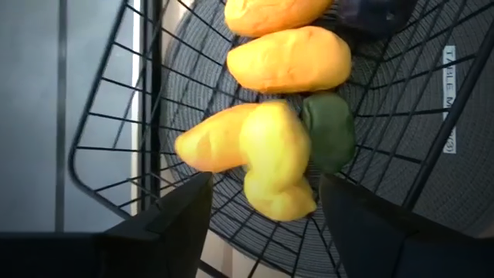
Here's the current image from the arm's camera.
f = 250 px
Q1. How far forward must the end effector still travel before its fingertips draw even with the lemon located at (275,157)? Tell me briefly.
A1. Looks like 0.074 m.

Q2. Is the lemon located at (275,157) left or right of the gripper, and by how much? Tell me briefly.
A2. From here, 0.009 m to the right.

